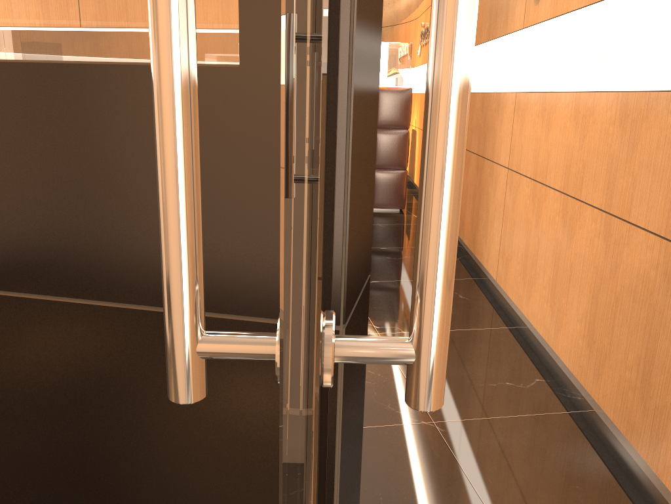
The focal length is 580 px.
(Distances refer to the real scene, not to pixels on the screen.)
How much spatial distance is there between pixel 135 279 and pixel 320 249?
1.10m

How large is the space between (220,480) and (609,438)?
1.87 m

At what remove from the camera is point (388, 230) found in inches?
247

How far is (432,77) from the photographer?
0.31m

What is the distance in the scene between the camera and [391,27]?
409 inches

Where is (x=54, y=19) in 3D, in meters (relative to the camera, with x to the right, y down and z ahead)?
(-0.56, -0.47, 1.17)

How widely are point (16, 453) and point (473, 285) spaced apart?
357 centimetres

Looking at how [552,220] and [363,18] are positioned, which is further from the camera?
[552,220]

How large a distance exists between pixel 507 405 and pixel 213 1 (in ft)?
7.56

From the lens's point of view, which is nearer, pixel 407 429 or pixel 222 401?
pixel 222 401

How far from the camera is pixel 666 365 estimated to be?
81.3 inches

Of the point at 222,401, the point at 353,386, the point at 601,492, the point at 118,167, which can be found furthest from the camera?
the point at 601,492

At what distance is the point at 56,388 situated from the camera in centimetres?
140

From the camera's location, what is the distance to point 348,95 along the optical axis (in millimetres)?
1094

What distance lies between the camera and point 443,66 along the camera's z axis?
1.00ft

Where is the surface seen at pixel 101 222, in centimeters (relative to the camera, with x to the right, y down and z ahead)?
(-51, -6, 126)

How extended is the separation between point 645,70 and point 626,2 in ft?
1.23

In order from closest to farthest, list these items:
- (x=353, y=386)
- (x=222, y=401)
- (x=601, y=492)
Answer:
(x=222, y=401), (x=353, y=386), (x=601, y=492)

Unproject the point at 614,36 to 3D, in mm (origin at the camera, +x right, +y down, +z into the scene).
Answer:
(1225, -943, 2547)

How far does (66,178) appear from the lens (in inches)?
49.2

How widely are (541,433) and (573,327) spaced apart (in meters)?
0.61

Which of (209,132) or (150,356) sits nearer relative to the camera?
(209,132)

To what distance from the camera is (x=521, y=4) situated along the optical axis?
3873 mm
